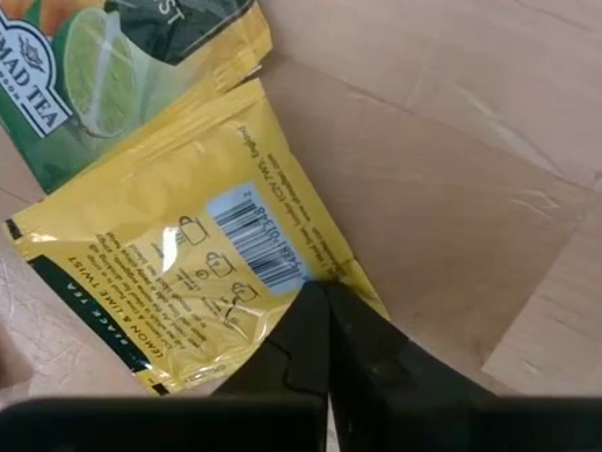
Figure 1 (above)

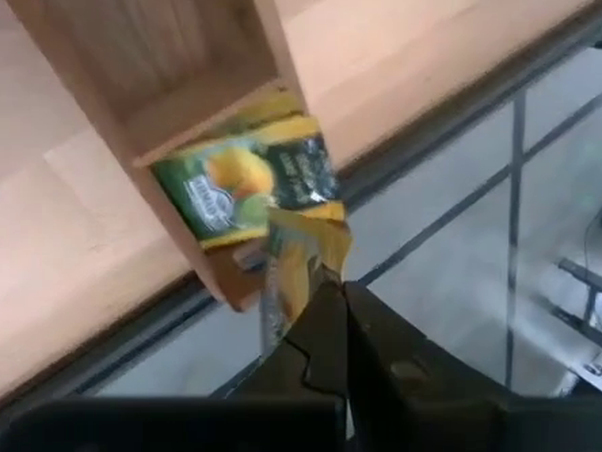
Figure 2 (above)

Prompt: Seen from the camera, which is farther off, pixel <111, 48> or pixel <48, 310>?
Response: Pixel <48, 310>

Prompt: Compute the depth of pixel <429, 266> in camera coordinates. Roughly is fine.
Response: 199 cm

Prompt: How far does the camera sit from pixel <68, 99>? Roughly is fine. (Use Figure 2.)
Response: 18 cm

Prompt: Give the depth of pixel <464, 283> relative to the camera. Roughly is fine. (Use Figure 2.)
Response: 225 cm

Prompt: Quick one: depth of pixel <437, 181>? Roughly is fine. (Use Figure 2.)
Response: 173 cm

